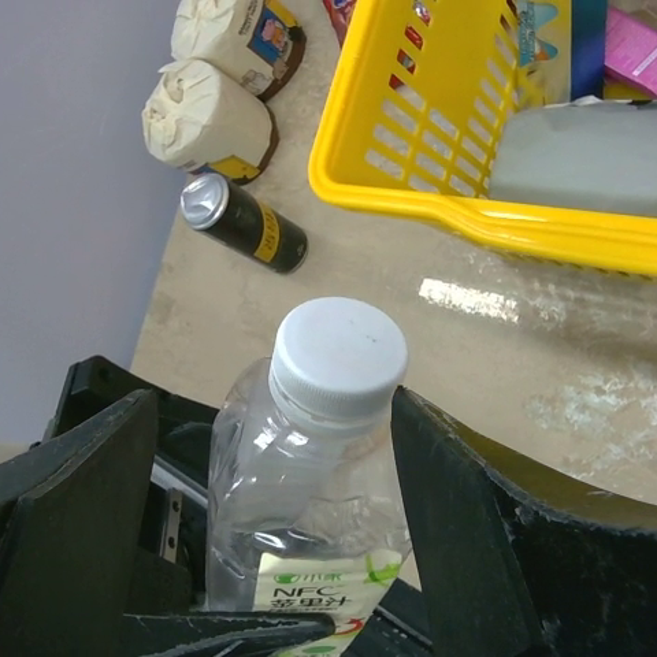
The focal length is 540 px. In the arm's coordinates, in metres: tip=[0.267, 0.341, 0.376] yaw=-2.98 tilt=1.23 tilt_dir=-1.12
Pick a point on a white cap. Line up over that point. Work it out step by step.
White cap: at (340, 359)
Spot straight below the gripper: (296, 405)
Error right in the image ≈ 0.009 m
Error up in the image ≈ 0.015 m
Image right, in the arm's axes = (cos(yaw), sin(yaw)) = (cos(-2.98), sin(-2.98)) = (-0.987, -0.161)
Image up, in the arm's axes = (-sin(yaw), cos(yaw)) = (0.161, -0.987)
Move = error right · image right + error up · image up = 0.009 · (-0.987, -0.161) + 0.015 · (0.161, -0.987) = (-0.006, -0.016) m
New position = tip + move = (0.267, 0.341) + (-0.006, -0.016) = (0.261, 0.325) m
Distance to move = √((-0.006)² + (-0.016)²) = 0.017 m
Already lined up (within 0.02 m)? 0.017 < 0.02, so yes
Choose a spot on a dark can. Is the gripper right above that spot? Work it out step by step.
Dark can: at (218, 208)
Spot straight below the gripper: (296, 405)
Error right in the image ≈ -0.223 m
Error up in the image ≈ 0.212 m
Image right, in the arm's axes = (cos(yaw), sin(yaw)) = (cos(-2.98), sin(-2.98)) = (-0.987, -0.161)
Image up, in the arm's axes = (-sin(yaw), cos(yaw)) = (0.161, -0.987)
Move = error right · image right + error up · image up = -0.223 · (-0.987, -0.161) + 0.212 · (0.161, -0.987) = (0.254, -0.173) m
New position = tip + move = (0.267, 0.341) + (0.254, -0.173) = (0.521, 0.168) m
Distance to move = √(0.254² + (-0.173)²) = 0.307 m
Lined up (within 0.02 m)? 0.307 ≥ 0.02, so no
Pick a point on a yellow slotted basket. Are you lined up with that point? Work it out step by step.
Yellow slotted basket: at (385, 130)
Spot straight below the gripper: (296, 405)
Error right in the image ≈ -0.034 m, ignoring height (the point only appears right of the landing spot because of the viewpoint)
Error up in the image ≈ 0.184 m
Image right, in the arm's axes = (cos(yaw), sin(yaw)) = (cos(-2.98), sin(-2.98)) = (-0.987, -0.161)
Image up, in the arm's axes = (-sin(yaw), cos(yaw)) = (0.161, -0.987)
Move = error right · image right + error up · image up = -0.034 · (-0.987, -0.161) + 0.184 · (0.161, -0.987) = (0.063, -0.176) m
New position = tip + move = (0.267, 0.341) + (0.063, -0.176) = (0.330, 0.165) m
Distance to move = √(0.063² + (-0.176)²) = 0.187 m
Lined up (within 0.02 m)? 0.187 ≥ 0.02, so no
